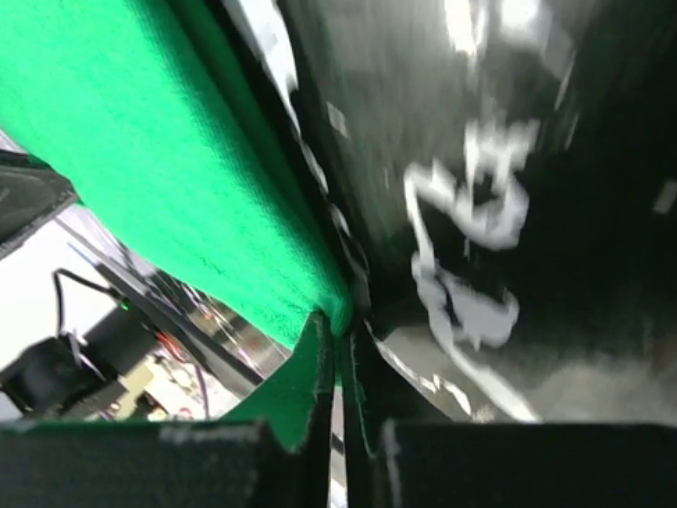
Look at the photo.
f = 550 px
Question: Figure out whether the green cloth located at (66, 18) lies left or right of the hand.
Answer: left

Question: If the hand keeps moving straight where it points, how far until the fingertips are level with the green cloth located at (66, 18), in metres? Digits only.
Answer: 0.025

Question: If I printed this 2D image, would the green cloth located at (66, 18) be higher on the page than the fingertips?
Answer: yes

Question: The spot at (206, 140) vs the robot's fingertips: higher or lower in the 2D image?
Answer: higher

